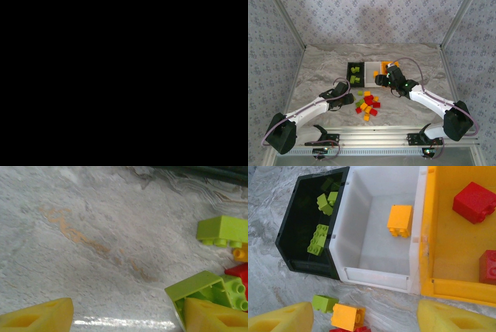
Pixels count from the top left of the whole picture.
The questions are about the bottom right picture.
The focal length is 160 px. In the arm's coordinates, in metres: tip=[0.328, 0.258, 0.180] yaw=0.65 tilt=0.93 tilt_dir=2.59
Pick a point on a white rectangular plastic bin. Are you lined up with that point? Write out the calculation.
White rectangular plastic bin: at (359, 221)
Going straight down, the gripper lands at: (416, 312)
Offset right in the picture ~ -0.069 m
Offset up in the picture ~ 0.147 m
Picture right, in the arm's axes = (cos(yaw), sin(yaw)) = (cos(0.65), sin(0.65)) = (0.796, 0.605)
Picture up, in the arm's axes = (-sin(yaw), cos(yaw)) = (-0.605, 0.796)
Move = offset right * picture right + offset up * picture up = -0.069 * (0.796, 0.605) + 0.147 * (-0.605, 0.796) = (-0.144, 0.075) m
New position = tip + move = (0.328, 0.258) + (-0.144, 0.075) = (0.184, 0.333) m
Length of the move = sqrt((-0.144)**2 + 0.075**2) = 0.162 m
Lined up (within 0.02 m)? 0.162 >= 0.02, so no
